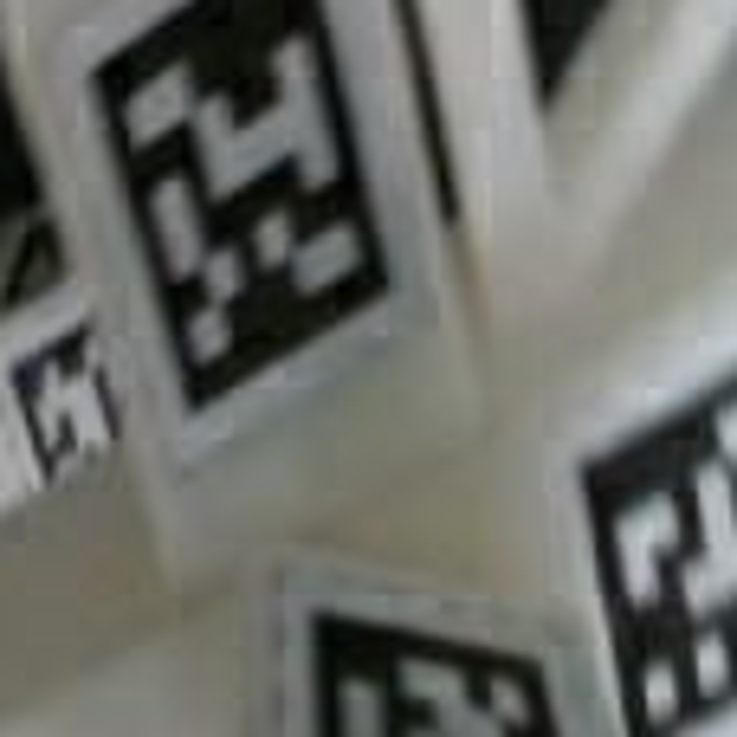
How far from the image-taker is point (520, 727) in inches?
2.95

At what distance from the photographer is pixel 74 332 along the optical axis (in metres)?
0.173

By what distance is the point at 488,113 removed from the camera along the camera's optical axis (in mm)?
96

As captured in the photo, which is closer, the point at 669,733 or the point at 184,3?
the point at 184,3

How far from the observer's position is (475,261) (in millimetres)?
100

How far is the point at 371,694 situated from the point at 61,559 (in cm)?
4.4

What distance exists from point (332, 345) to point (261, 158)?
1.2cm

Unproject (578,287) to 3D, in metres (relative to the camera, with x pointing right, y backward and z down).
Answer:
(0.021, -0.102, -0.004)

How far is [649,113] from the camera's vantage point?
100mm

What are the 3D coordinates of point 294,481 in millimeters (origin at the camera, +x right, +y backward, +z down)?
(-7, -98, 6)

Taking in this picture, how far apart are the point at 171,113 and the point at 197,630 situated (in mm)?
29

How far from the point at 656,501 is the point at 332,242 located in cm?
3.5

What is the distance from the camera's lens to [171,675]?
0.331 ft

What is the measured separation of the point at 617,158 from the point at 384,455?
0.028 metres

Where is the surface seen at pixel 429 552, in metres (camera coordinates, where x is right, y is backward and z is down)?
(0.006, -0.101, 0.010)

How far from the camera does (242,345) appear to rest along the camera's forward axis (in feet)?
0.311

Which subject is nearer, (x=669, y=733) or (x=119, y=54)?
(x=119, y=54)

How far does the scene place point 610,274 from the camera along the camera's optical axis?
0.333 ft

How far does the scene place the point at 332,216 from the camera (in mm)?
92

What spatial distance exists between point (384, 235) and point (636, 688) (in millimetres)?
38
